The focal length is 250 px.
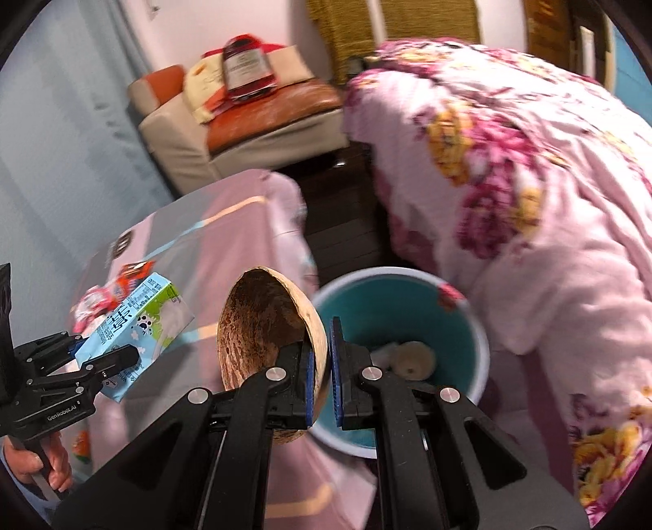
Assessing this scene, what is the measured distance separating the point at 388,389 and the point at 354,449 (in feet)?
0.660

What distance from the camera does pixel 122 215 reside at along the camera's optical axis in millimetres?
693

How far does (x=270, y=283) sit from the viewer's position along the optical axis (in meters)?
0.143

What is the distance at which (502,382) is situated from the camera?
11.51 inches

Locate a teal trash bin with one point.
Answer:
[468,326]

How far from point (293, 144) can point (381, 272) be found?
93.5cm

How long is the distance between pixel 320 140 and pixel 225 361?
1117mm

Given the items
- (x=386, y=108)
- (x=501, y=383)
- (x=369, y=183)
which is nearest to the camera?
(x=501, y=383)

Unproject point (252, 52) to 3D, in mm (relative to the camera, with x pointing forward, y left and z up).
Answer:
(959, 379, 1139)

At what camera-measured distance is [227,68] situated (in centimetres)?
99.0

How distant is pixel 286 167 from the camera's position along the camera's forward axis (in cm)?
124.8

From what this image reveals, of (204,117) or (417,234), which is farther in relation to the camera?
(204,117)

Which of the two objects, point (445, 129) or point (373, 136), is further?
point (373, 136)

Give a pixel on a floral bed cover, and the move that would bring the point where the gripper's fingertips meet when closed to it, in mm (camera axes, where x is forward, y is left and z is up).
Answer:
(529, 183), offset (62, -224, 122)

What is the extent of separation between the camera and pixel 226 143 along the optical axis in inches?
38.21

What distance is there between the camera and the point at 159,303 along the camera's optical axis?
0.571 feet

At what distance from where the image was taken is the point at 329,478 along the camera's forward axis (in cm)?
19.0

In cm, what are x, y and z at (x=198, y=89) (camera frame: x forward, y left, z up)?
(99.1, 66.7, 94.0)

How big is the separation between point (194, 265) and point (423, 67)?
63.9 cm
